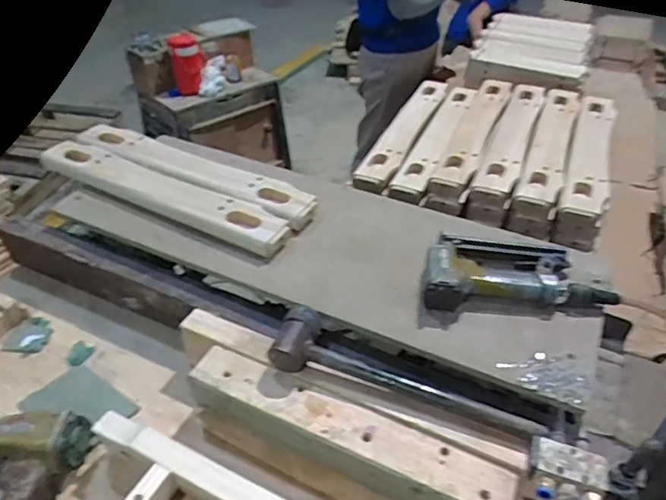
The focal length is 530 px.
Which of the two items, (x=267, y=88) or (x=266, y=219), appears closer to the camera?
(x=266, y=219)

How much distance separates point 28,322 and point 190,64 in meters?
1.81

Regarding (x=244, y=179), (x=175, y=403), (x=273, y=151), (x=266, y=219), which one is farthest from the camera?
(x=273, y=151)

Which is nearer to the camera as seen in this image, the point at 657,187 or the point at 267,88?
the point at 657,187

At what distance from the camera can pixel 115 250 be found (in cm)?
85.6

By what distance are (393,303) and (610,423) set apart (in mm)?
337

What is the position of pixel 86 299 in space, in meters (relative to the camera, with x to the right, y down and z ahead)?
(-0.417, 0.084, 0.908)

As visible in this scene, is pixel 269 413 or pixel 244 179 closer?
pixel 269 413

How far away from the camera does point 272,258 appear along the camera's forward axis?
0.78 metres

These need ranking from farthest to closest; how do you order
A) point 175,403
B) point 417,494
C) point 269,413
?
point 175,403 > point 269,413 > point 417,494

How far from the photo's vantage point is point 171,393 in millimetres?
743

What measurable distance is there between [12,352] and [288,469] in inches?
18.29

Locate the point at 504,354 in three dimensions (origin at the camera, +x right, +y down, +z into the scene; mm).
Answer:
(206, 126, 643)

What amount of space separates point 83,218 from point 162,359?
28.5 centimetres

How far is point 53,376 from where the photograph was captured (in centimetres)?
77.7

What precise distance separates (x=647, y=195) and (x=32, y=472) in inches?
51.55

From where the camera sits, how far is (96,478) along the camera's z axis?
25.57 inches

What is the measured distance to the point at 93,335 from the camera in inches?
32.58

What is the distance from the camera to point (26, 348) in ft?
2.65

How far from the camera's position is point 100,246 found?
86.5 centimetres

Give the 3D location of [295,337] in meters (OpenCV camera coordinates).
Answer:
(-0.046, 0.106, 0.653)

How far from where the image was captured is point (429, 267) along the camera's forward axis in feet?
2.35

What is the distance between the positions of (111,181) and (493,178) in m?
0.66
